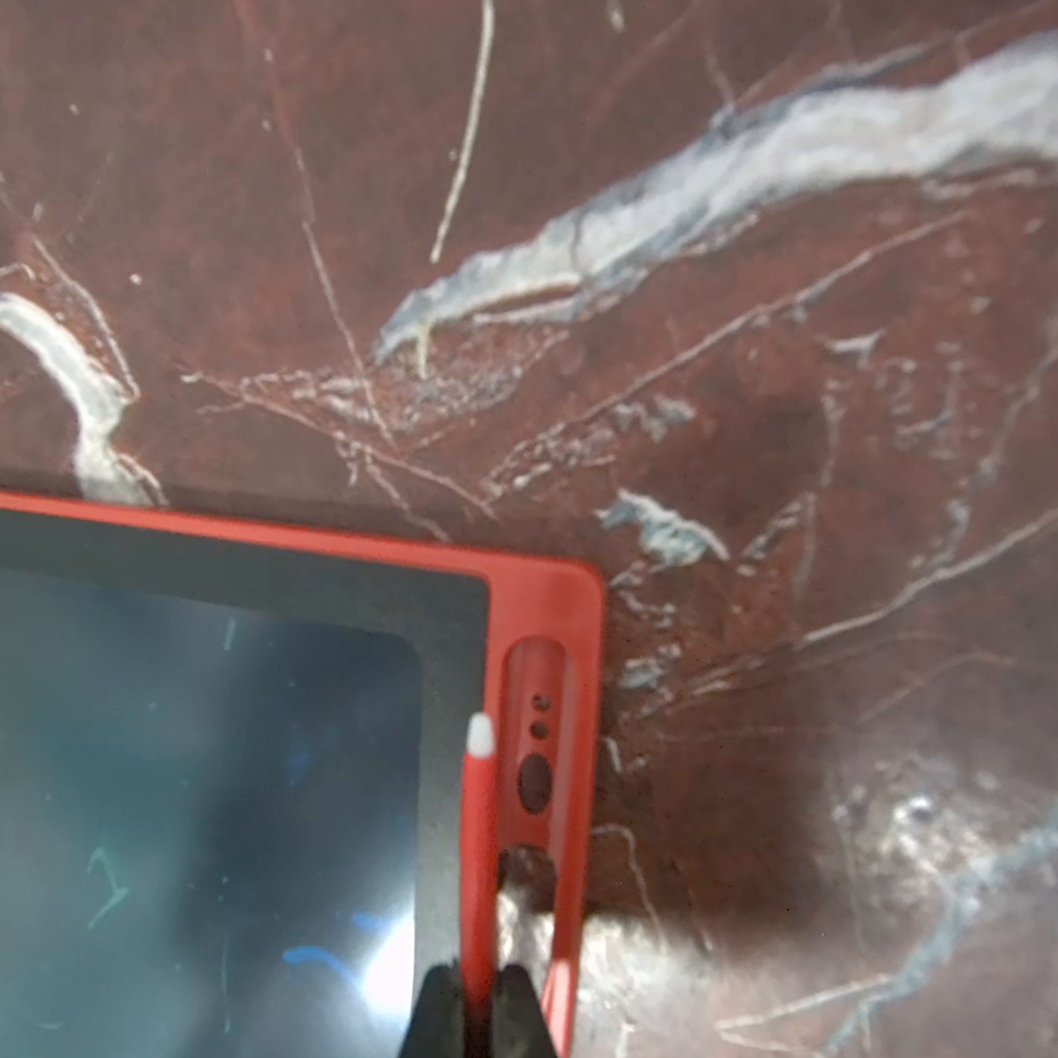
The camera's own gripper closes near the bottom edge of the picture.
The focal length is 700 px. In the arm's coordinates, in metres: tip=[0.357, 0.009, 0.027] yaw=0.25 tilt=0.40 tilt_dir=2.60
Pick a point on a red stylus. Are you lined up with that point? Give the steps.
Red stylus: at (476, 811)
Spot straight below the gripper: (500, 941)
Offset right in the picture ≈ -0.001 m
Offset up in the picture ≈ 0.026 m
Picture right, in the arm's axes = (cos(yaw), sin(yaw)) = (cos(0.25), sin(0.25)) = (0.969, 0.247)
Picture up, in the arm's axes = (-sin(yaw), cos(yaw)) = (-0.247, 0.969)
Move = offset right · picture right + offset up · picture up = -0.001 · (0.969, 0.247) + 0.026 · (-0.247, 0.969) = (-0.007, 0.025) m
New position = tip + move = (0.357, 0.009) + (-0.007, 0.025) = (0.350, 0.034) m
Distance to move = √((-0.007)² + 0.025²) = 0.026 m
Lined up (within 0.02 m)? 0.026 ≥ 0.02, so no
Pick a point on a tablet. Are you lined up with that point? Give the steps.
Tablet: at (33, 746)
Spot straight below the gripper: (500, 941)
Offset right in the picture ≈ -0.088 m
Offset up in the picture ≈ 0.019 m
Picture right, in the arm's axes = (cos(yaw), sin(yaw)) = (cos(0.25), sin(0.25)) = (0.969, 0.247)
Picture up, in the arm's axes = (-sin(yaw), cos(yaw)) = (-0.247, 0.969)
Move = offset right · picture right + offset up · picture up = -0.088 · (0.969, 0.247) + 0.019 · (-0.247, 0.969) = (-0.090, -0.003) m
New position = tip + move = (0.357, 0.009) + (-0.090, -0.003) = (0.267, 0.006) m
Distance to move = √((-0.090)² + (-0.003)²) = 0.090 m
Lined up (within 0.02 m)? 0.090 ≥ 0.02, so no
